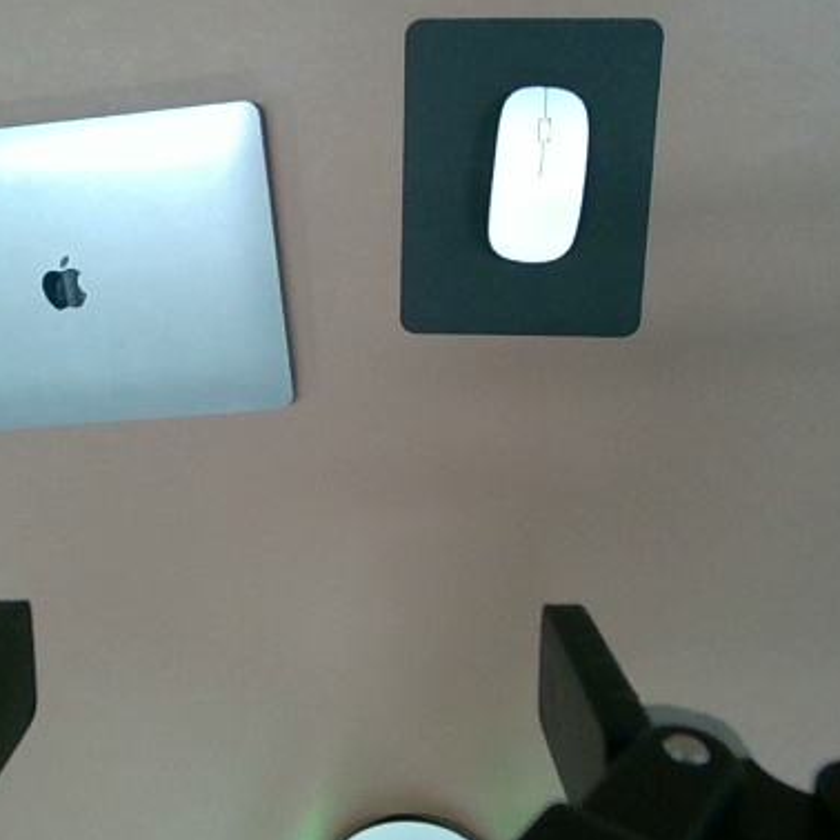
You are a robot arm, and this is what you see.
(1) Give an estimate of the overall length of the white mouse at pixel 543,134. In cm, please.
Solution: 11.3 centimetres
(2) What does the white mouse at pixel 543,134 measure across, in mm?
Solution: 57 millimetres
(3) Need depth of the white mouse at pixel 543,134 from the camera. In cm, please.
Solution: 54.4 centimetres
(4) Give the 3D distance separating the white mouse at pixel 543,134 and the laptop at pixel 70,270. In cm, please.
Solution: 33.1 centimetres
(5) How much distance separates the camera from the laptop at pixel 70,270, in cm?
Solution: 59.8 centimetres
